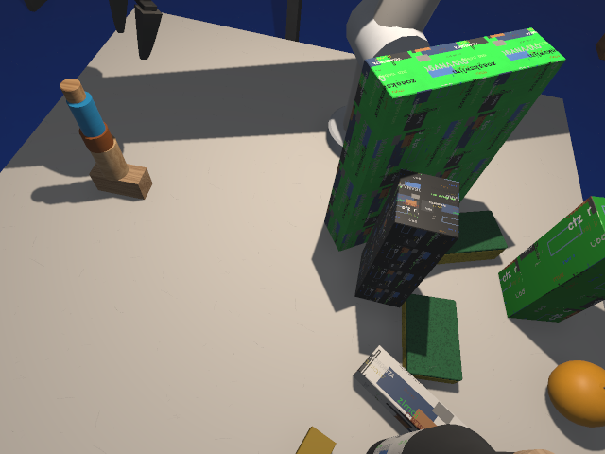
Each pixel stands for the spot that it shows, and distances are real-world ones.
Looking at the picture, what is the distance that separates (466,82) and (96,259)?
53.4 centimetres

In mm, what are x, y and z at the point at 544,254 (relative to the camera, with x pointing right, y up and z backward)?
(316, -36, -519)

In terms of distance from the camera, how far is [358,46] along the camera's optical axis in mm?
567

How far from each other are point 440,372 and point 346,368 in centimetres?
12.0

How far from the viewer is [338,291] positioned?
58.8 cm

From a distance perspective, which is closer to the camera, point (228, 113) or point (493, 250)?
point (493, 250)

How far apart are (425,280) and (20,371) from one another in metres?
0.561

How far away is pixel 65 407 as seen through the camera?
479 millimetres

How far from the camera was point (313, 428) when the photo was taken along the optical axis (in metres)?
0.462

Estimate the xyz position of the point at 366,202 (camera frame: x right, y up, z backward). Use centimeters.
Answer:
(8.3, 3.2, -52.0)

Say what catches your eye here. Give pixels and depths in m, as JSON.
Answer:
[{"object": "sponge", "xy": [431, 339], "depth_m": 0.536}, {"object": "cylinder", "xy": [73, 91], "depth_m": 0.475}]

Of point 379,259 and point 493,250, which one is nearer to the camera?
point 379,259

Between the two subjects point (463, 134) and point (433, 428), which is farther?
point (463, 134)

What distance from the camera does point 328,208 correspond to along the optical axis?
611 mm

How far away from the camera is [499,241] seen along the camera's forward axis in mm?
610

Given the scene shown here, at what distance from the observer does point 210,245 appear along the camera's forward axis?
23.98 inches

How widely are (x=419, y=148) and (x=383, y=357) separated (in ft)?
0.862

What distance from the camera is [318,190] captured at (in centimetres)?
68.2
